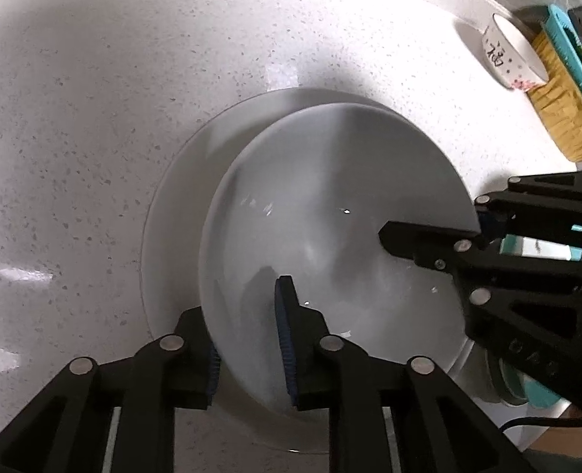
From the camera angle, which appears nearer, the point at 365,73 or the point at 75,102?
the point at 75,102

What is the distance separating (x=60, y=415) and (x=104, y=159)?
144mm

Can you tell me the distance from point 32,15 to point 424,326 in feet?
1.333

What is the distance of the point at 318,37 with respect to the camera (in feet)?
0.692

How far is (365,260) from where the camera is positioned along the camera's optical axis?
0.156 metres

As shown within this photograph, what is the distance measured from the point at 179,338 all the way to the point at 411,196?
124 millimetres

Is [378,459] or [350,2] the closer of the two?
[378,459]

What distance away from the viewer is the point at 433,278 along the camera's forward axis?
0.490 ft

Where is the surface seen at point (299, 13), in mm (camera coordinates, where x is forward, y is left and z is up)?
(212, -13, 193)

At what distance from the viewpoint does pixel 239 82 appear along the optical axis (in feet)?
0.599

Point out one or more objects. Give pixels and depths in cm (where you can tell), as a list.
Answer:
- teal-and-yellow brush [569, 93]
- larger white plate [172, 210]
- white bowl [331, 210]: 14.8 cm
- small patterned cup [512, 49]

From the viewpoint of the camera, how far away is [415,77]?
0.234m

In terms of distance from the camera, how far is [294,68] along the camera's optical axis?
0.197 m

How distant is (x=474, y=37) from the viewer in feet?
0.984

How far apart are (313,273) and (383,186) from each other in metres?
0.056

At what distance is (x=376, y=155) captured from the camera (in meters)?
0.135

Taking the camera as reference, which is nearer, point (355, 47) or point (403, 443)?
point (403, 443)

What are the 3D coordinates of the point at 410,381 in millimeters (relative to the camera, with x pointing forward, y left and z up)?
(72, -34, -40)
